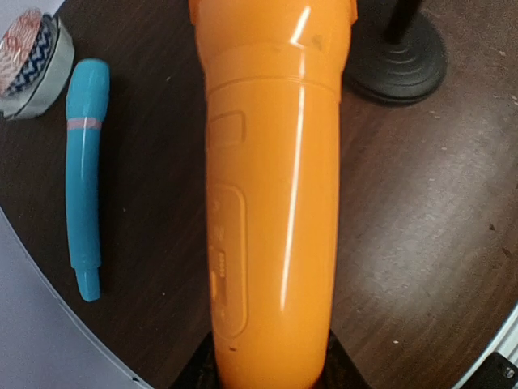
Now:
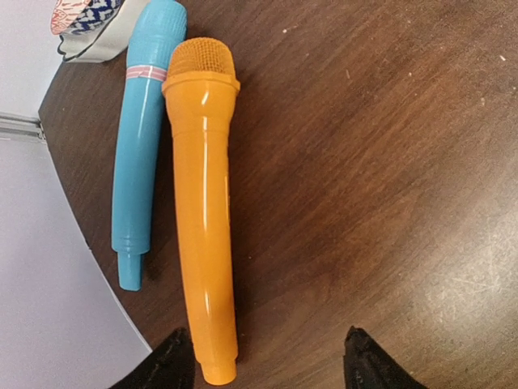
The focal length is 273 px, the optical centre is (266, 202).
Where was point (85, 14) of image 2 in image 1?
[18, 79]
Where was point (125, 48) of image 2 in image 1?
[52, 103]
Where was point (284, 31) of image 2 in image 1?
[167, 79]
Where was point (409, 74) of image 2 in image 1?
hidden
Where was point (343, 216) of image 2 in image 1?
hidden
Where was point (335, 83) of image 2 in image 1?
[204, 112]
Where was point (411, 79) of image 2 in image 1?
hidden
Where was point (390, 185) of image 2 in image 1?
hidden
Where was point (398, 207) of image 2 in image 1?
hidden
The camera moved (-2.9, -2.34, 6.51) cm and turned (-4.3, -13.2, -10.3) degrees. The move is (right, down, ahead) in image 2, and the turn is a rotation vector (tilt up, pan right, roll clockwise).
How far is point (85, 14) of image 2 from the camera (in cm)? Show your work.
In image 1: (18, 79)
Lens distortion: too large to triangulate
Depth by eye ≈ 16.9 cm
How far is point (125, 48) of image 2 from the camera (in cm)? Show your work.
In image 1: (52, 103)
Lens distortion: too large to triangulate
Depth by eye ≈ 22.6 cm
